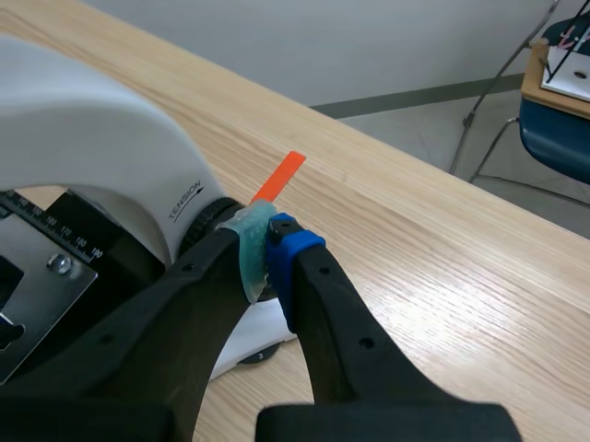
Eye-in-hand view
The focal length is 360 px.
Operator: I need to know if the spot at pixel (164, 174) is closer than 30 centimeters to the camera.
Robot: yes
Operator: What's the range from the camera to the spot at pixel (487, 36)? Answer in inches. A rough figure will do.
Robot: 45
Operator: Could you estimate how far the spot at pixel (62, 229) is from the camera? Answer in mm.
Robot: 169
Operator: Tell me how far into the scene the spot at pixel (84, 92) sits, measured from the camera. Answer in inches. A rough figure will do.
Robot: 5
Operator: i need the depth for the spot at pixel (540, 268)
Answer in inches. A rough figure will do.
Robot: 14
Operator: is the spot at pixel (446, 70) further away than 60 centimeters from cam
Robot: yes
